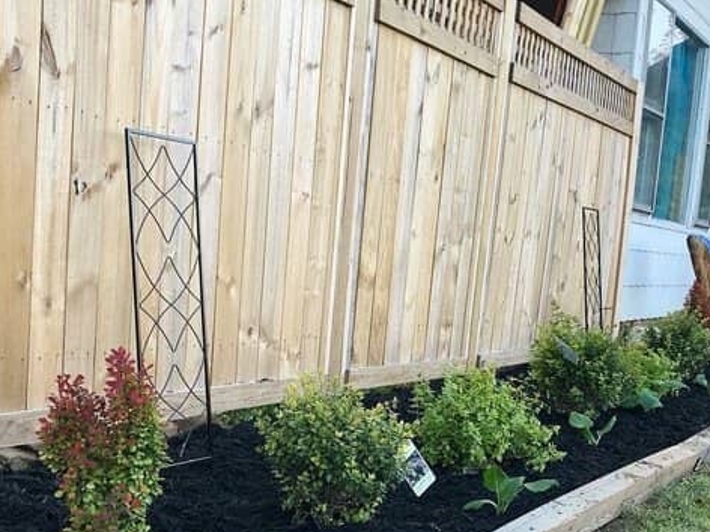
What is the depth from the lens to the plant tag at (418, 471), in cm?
348.2
